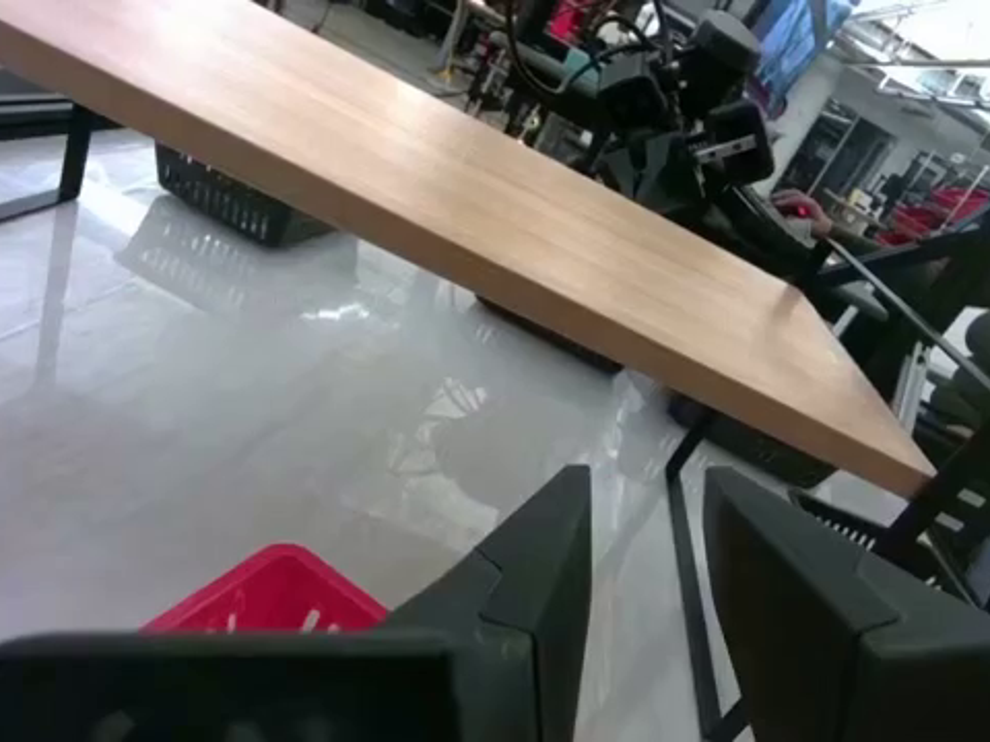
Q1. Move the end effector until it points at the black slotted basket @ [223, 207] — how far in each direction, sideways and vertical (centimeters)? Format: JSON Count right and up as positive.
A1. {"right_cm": -25.9, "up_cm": 1.0}

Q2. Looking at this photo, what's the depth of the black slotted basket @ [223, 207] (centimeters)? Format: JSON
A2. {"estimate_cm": 44.9}

